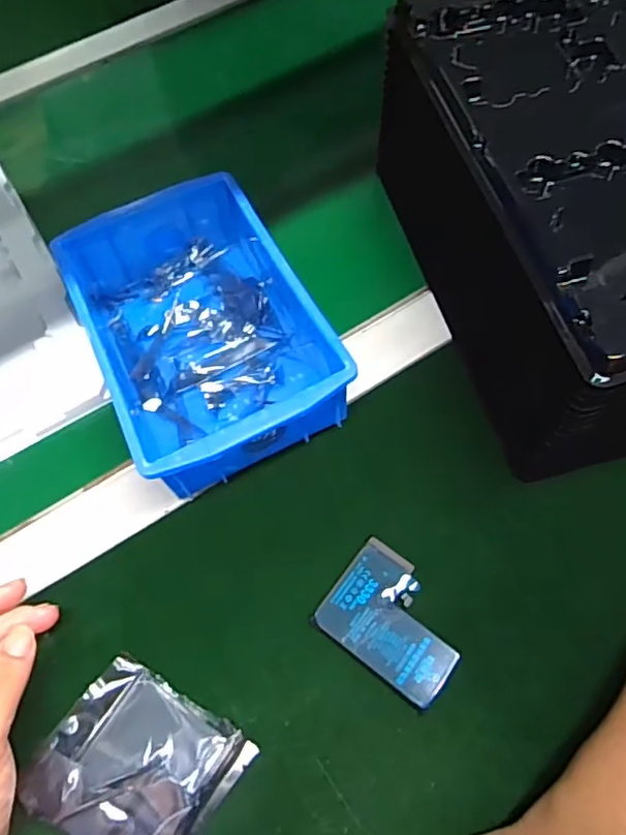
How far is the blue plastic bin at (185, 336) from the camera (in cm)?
38.9
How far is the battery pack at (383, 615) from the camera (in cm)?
33.2
